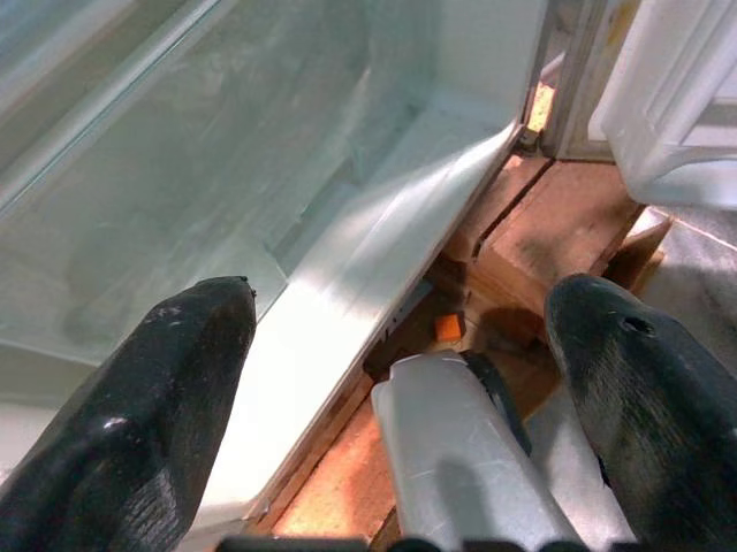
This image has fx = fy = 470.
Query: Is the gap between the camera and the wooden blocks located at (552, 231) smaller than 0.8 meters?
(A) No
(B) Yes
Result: (B) Yes
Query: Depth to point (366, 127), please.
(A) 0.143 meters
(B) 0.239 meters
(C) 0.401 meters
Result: (C) 0.401 meters
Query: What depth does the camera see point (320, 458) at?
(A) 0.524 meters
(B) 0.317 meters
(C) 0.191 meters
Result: (A) 0.524 meters
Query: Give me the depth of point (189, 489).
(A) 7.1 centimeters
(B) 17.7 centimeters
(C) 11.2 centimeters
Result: (A) 7.1 centimeters
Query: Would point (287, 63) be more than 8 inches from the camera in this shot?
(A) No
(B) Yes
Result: (B) Yes
